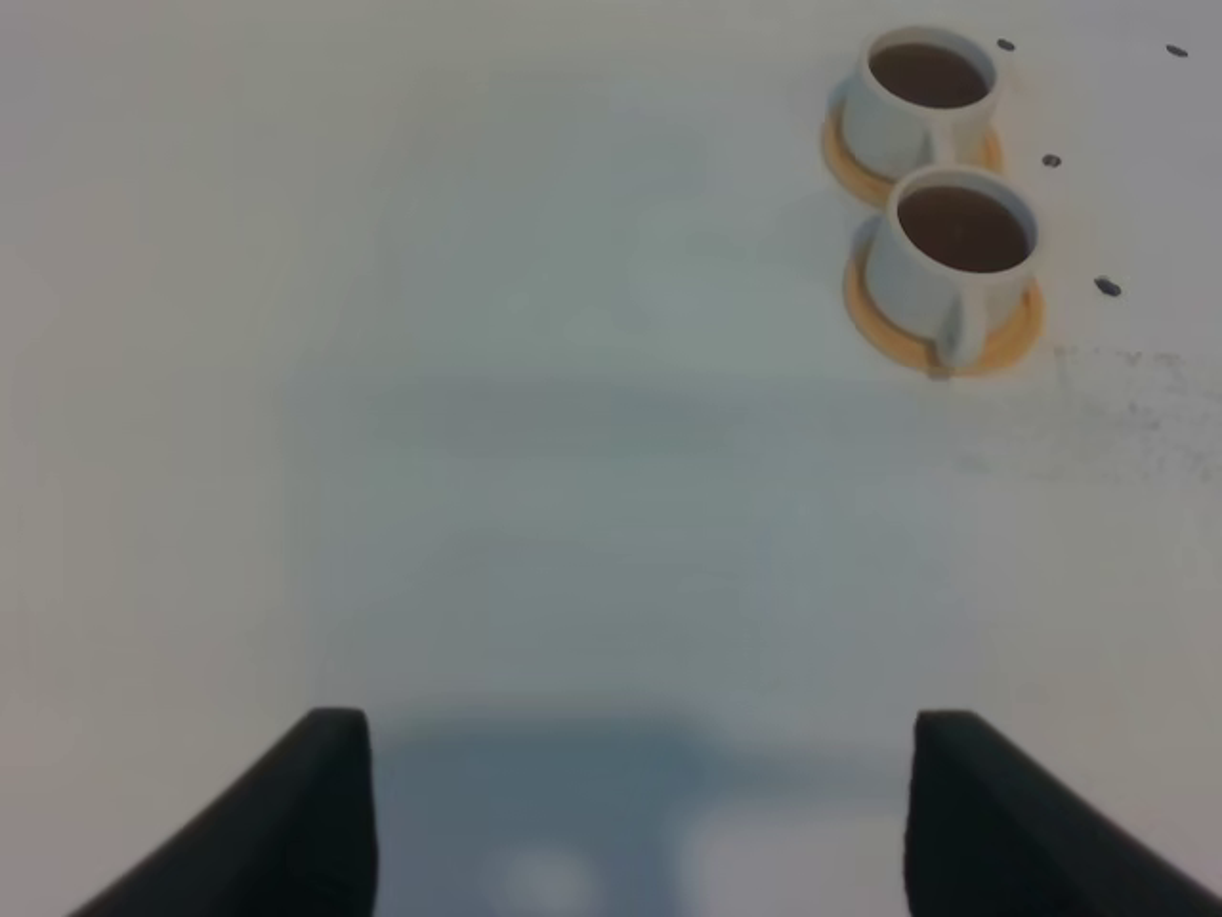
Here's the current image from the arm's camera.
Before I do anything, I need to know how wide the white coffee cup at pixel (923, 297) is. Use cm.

5.5

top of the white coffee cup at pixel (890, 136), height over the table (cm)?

3.6

